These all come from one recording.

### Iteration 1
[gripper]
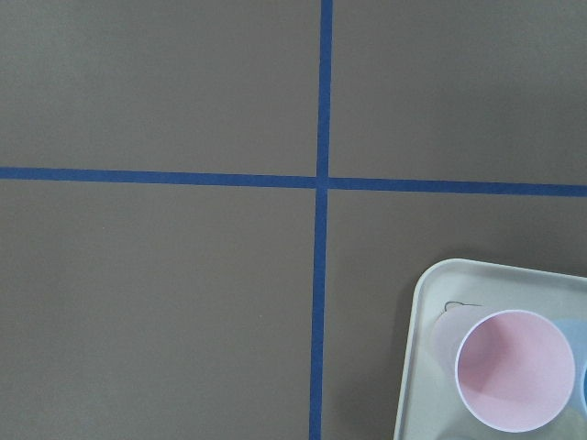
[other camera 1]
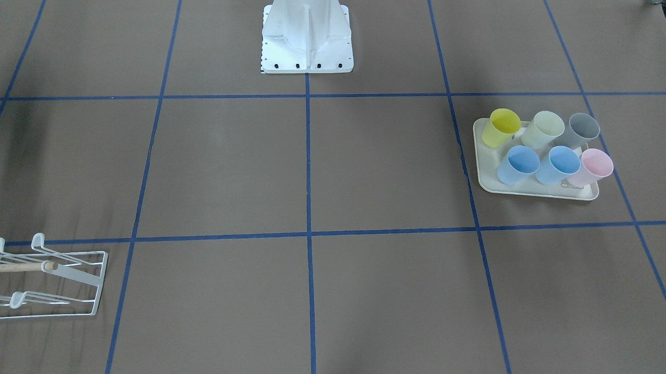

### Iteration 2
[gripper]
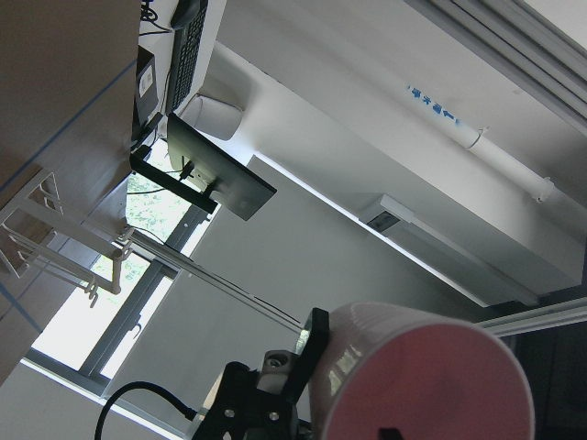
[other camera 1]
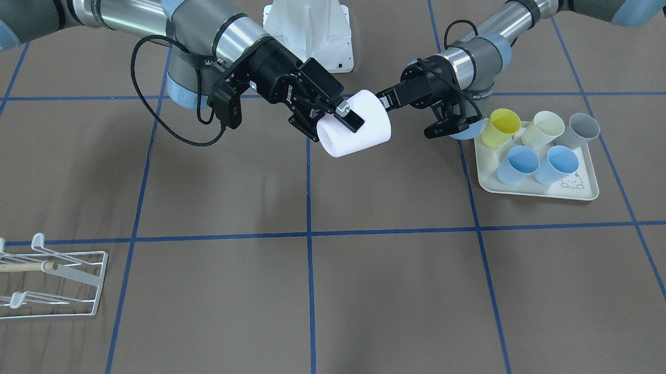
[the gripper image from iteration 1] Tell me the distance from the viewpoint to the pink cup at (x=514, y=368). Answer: Roughly 12.4 inches.
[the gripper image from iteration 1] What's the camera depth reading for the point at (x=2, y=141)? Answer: Roughly 14.1 inches.
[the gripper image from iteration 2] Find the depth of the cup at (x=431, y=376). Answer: Roughly 9.8 inches.
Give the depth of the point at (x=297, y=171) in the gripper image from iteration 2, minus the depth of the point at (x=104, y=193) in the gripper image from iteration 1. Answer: 100.4 inches.
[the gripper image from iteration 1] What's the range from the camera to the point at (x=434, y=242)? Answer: Roughly 14.0 inches.
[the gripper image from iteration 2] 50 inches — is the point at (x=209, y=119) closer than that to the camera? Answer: No.
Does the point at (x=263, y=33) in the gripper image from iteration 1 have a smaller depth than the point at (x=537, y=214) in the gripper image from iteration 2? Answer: Yes.
